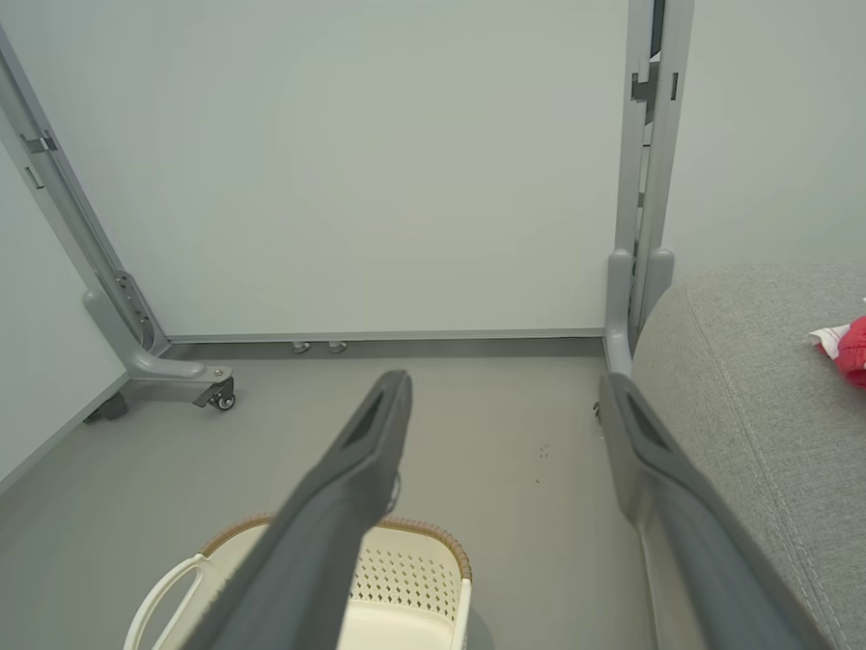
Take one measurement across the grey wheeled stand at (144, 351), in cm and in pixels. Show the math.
Actual span ≈ 27.9 cm
Edges: (95, 322), (232, 404)
Apparent span = √((232 - 95)² + (404 - 322)²) = 160 px
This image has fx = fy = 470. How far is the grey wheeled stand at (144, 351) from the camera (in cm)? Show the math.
Distance = focal length × actual span / apparent span = 470 × 27.9 / 160 = 82.0 cm
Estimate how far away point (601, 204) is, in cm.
76.6
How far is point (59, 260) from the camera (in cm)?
76.4
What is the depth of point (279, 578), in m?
0.063
